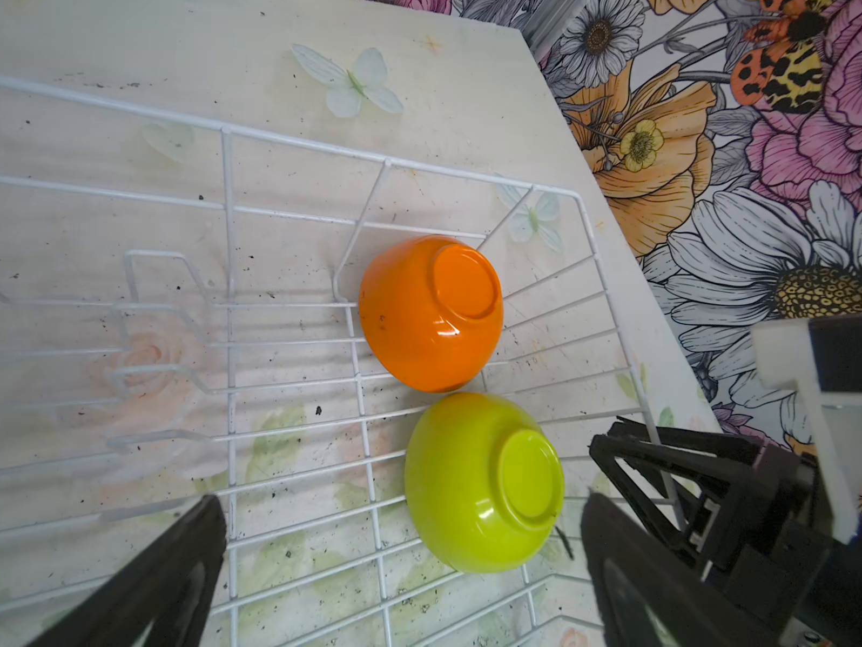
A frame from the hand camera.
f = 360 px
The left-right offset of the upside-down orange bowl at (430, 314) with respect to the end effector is 18mm right.
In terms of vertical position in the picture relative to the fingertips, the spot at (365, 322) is further up.
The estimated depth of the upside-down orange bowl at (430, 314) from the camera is 236mm.
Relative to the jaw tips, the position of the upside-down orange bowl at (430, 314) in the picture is higher.
